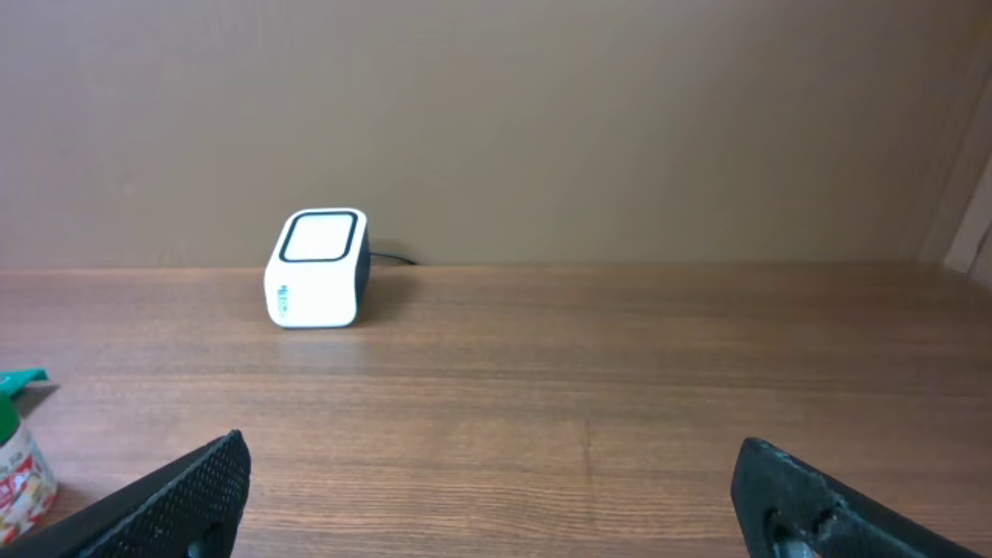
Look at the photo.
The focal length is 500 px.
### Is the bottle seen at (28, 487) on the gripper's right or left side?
left

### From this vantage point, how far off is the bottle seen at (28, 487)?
approx. 27.8 cm

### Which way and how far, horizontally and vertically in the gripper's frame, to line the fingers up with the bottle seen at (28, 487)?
left 25.8 cm, then down 15.0 cm

